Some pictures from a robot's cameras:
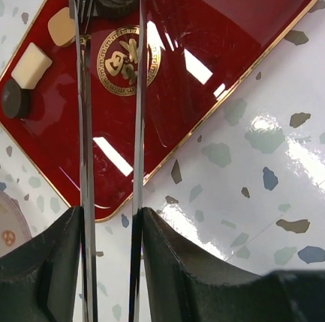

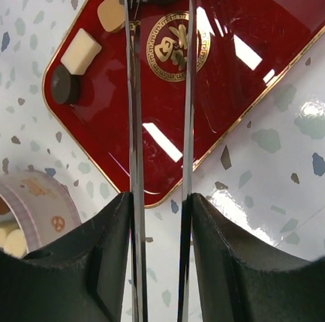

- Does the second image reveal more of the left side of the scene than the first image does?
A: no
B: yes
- B
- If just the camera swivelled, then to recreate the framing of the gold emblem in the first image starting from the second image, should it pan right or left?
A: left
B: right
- B
